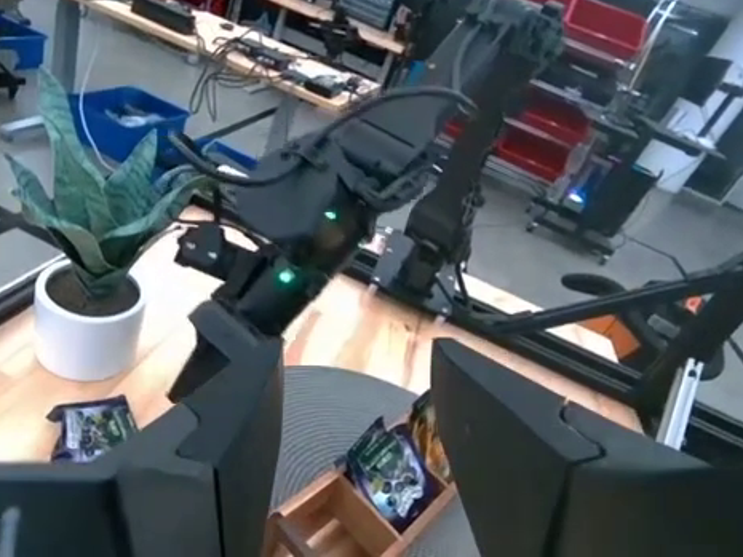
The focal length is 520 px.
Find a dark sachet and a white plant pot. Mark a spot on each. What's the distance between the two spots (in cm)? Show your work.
Dark sachet: pixel (96, 422), depth ≈ 43.8 cm
White plant pot: pixel (87, 347), depth ≈ 44.5 cm
Gap across the image ≈ 6.4 cm
Depth gap = 44.5 - 43.8 = 0.7 cm
Total distance = √(gap across the image² + depth gap²) = √(6.4² + 0.7²) = 6.4 cm
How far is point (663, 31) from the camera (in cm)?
387.4
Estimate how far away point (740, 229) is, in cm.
467.0
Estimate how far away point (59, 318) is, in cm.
43.8
